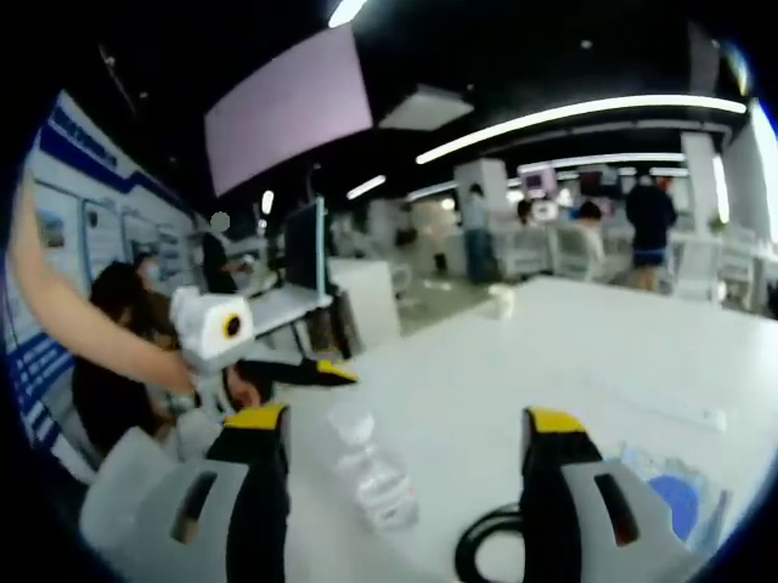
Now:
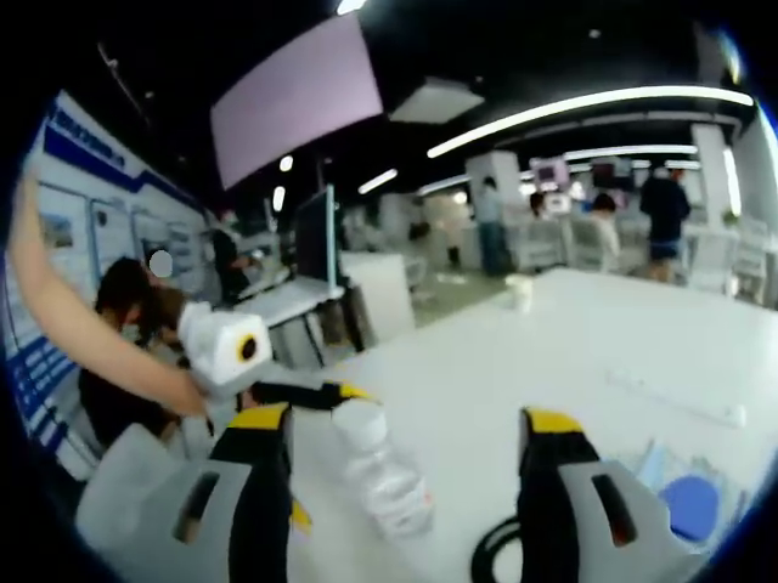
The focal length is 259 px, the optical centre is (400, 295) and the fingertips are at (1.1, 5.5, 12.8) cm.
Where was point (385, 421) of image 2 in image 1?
[374, 421]
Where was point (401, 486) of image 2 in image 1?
[388, 481]
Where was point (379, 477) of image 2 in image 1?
[369, 472]
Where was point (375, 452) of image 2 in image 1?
[364, 448]
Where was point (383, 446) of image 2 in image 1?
[372, 442]
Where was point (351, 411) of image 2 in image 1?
[343, 410]
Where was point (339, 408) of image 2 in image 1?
[332, 408]
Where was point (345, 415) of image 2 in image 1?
[337, 414]
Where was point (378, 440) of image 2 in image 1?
[368, 436]
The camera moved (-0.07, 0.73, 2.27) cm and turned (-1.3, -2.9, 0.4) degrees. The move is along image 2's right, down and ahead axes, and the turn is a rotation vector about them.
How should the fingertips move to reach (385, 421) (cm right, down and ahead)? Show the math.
In image 1: (374, 421)
Lens distortion: small
With the camera's turn undone = (374, 421) rotated by (1.3, 2.9, -0.4) degrees = (388, 413)
Disparity in y = 413 - 421 = -8 px, too small to triangulate
Depth by eye ≈ 15.1 cm
Right of the camera ≈ -1.0 cm
Down from the camera ≈ 8.0 cm
From the fingertips = (right, down, depth) - fingertips = (-1.0, 8.0, 15.1) - (1.1, 5.5, 12.8) = (-2.1, 2.5, 2.3) cm
Between the fingers? no
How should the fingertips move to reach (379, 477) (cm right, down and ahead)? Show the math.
In image 1: (369, 472)
Lens distortion: large, but it mostly cancels out here
With the camera's turn undone = (369, 472) rotated by (1.3, 2.9, -0.4) degrees = (384, 463)
Disparity in y = 463 - 477 = -14 px
Pixels from centre = 463 - 295 = 168 px
Depth = (focal length × move down - pixels from centre × move ahead) / disparity = (259 × 0.73 - 168 × 2.27) / (-14) = (189.07 - 381.36) / (-14) = -192.29 / (-14) = 13.7 cm
Right of the camera ≈ -1.4 cm
Down from the camera ≈ 11.8 cm
From the fingertips = (right, down, depth) - fingertips = (-1.4, 11.8, 13.7) - (1.1, 5.5, 12.8) = (-2.5, 6.3, 0.9) cm
Between the fingers? no
